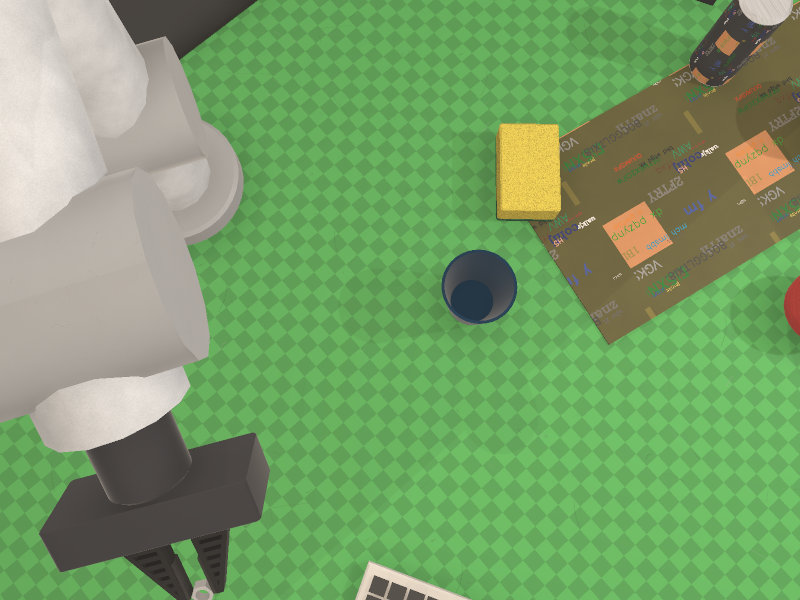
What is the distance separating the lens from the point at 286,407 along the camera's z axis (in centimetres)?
77.8

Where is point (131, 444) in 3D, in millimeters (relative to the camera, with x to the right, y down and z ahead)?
(-146, 78, 399)

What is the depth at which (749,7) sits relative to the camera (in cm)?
71.9

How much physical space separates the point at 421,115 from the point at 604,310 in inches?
11.82

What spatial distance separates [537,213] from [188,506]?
0.505 meters

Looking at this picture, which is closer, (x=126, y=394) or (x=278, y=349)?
(x=126, y=394)

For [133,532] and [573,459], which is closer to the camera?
[133,532]

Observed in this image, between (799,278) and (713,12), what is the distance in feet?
1.104

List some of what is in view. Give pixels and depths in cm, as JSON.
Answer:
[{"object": "sponge", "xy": [527, 172], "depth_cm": 78.6}, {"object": "cup", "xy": [479, 287], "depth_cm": 80.0}]

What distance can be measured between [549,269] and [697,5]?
371mm

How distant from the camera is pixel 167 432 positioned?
1.362 ft

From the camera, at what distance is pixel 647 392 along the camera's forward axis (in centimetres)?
78.3

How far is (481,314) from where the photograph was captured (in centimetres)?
79.4

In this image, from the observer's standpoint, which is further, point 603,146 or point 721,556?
point 603,146

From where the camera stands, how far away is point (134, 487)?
407 millimetres

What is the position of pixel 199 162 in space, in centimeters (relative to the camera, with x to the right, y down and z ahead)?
(-20.4, -14.0, 75.0)

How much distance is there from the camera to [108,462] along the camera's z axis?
40.1cm

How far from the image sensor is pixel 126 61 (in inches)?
22.01
